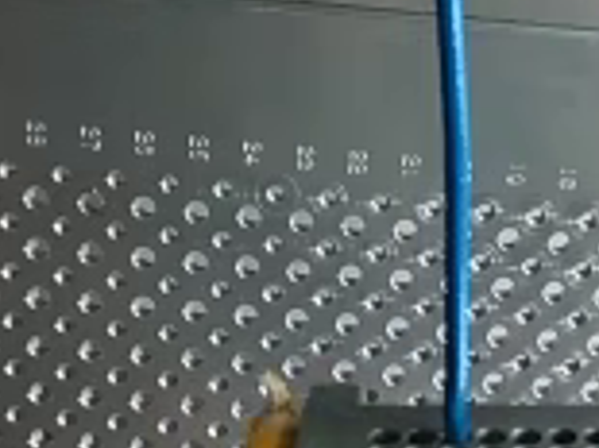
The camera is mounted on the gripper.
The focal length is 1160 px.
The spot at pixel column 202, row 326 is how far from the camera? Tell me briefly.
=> Approximately 46.7 centimeters.
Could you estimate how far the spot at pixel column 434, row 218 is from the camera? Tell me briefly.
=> About 44.4 centimeters from the camera.
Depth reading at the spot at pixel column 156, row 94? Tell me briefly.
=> Around 44.6 centimeters.
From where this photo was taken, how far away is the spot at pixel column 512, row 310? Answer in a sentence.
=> Its depth is about 44.8 centimeters.
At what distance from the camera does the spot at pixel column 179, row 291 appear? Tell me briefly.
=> Somewhere near 46.5 centimeters.
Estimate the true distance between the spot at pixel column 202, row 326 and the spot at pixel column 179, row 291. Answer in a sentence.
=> I get 1.6 centimeters.
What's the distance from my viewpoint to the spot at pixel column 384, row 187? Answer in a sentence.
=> It's 44.3 centimeters away.
